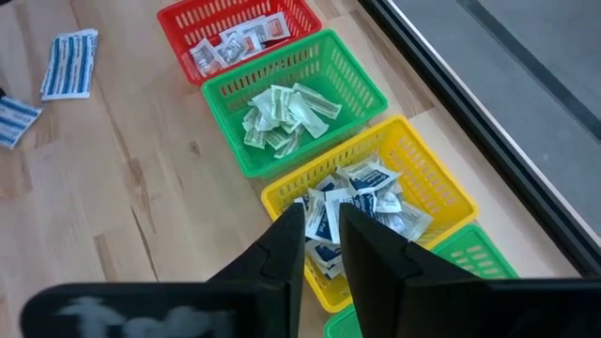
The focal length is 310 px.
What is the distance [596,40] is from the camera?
58.20 inches

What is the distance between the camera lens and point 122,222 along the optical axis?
0.311m

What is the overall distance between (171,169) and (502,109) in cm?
148.3

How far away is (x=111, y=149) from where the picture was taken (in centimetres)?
34.0

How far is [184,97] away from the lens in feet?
1.190

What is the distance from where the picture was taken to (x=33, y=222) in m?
0.312

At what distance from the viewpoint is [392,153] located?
31.1 cm

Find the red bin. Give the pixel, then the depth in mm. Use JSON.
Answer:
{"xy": [238, 38], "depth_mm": 367}

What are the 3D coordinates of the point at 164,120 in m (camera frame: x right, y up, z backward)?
(-0.155, 0.054, -0.352)

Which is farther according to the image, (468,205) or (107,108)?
(107,108)

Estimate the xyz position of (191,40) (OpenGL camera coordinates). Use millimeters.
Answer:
(-133, 157, -376)

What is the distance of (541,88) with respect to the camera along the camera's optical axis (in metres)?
1.386

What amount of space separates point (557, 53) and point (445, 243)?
5.798 ft

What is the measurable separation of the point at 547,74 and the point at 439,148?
1.538 meters

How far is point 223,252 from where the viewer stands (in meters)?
0.300

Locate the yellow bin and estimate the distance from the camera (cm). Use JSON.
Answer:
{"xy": [414, 178], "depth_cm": 30.1}

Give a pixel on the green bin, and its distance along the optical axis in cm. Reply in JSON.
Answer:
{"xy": [291, 103], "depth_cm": 33.9}

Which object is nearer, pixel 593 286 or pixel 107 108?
pixel 593 286

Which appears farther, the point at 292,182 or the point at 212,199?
the point at 212,199

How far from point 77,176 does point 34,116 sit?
10.2 centimetres
